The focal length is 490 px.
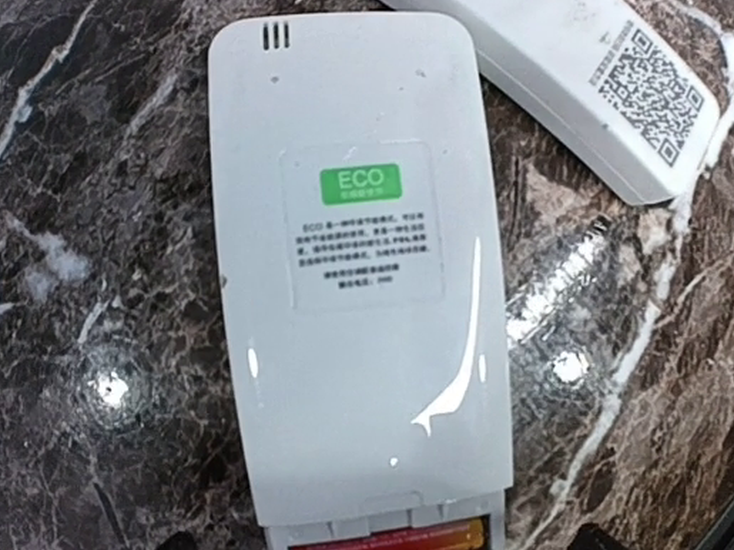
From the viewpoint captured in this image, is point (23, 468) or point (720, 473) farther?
point (720, 473)

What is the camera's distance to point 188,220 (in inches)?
4.00

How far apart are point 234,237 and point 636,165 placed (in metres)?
0.09

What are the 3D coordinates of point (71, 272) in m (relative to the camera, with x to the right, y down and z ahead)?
(-0.067, -0.001, 0.098)

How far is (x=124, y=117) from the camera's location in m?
0.10

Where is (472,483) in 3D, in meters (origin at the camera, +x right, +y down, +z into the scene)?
(0.022, 0.043, 0.092)

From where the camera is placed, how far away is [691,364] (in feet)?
0.39

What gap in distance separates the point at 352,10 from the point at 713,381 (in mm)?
145

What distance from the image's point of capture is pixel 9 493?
0.308 ft

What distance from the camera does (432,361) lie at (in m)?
0.09

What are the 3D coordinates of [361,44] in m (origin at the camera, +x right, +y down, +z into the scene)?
(-0.001, -0.045, 0.088)

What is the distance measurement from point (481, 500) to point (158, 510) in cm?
7.5

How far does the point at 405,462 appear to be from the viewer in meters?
0.09

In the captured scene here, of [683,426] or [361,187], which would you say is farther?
[683,426]

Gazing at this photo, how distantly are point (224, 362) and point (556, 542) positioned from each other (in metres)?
0.10

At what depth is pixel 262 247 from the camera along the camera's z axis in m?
0.09

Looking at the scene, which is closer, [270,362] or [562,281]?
[270,362]

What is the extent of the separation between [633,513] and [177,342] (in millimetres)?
132

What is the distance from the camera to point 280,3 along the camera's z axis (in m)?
0.10

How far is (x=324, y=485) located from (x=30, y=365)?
0.07 meters

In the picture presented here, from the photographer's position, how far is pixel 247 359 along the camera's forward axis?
3.40 inches
